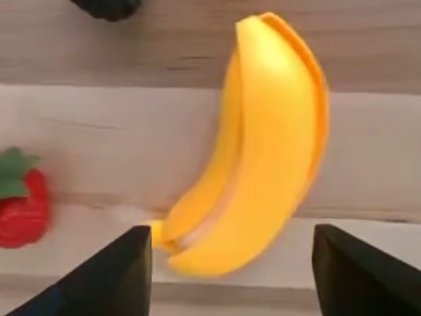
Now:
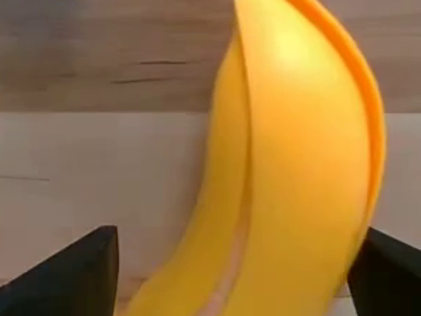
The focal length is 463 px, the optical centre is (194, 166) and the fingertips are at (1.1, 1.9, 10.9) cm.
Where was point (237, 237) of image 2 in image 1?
[232, 175]
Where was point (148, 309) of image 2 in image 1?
[179, 213]
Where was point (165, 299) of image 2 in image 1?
[190, 203]
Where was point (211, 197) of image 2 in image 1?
[220, 139]
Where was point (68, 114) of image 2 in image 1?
[138, 88]
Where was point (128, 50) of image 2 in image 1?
[175, 49]
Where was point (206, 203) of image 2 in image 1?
[219, 146]
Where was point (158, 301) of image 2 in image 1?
[186, 208]
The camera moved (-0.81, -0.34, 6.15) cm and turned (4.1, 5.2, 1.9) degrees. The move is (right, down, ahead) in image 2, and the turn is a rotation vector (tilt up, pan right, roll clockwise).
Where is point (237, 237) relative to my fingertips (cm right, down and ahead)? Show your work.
Match in image 1: (232, 175)
Lens distortion: small
With the camera's turn undone = (232, 175) rotated by (-4.1, -5.2, -1.9) degrees = (191, 208)
Parallax in x = 191 - 237 = -46 px
Pixels from centre = 191 - 194 = -3 px
Depth = (focal length * move right - pixels from centre * move ahead) / parallax = (463 * (-0.81) - (-3) * 6.15) / (-46) = (-375.03 - (-18.45)) / (-46) = -356.58 / (-46) = 7.8 cm
Right of the camera = (x - centre x) * depth / focal length = (237 - 194) * 7.8 / 463 = 0.7 cm
Down from the camera = (y - centre y) * depth / focal length = (237 - 166) * 7.8 / 463 = 1.2 cm
Offset = (right, down, depth) - fingertips = (0.7, 1.2, 7.8) - (1.1, 1.9, 10.9) = (-0.4, -0.7, -3.1) cm
Between the fingers? maybe
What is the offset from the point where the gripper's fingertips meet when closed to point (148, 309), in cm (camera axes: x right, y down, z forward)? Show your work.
Match in image 1: (179, 213)
Lens distortion: small
With the camera's turn undone = (179, 213) rotated by (-4.1, -5.2, -1.9) degrees = (138, 248)
Parallax in y = 248 - 309 = -61 px
Pixels from centre = 248 - 166 = 82 px
Depth = (focal length * move down - pixels from centre * move ahead) / parallax = (463 * (-0.34) - 82 * 6.15) / (-61) = (-157.42 - 504.3) / (-61) = -661.72 / (-61) = 10.8 cm
Right of the camera = (x - centre x) * depth / focal length = (148 - 194) * 10.8 / 463 = -1.1 cm
Down from the camera = (y - centre y) * depth / focal length = (309 - 166) * 10.8 / 463 = 3.3 cm
Offset = (right, down, depth) - fingertips = (-1.1, 3.3, 10.8) - (1.1, 1.9, 10.9) = (-2.2, 1.4, -0.1) cm
Between the fingers? maybe
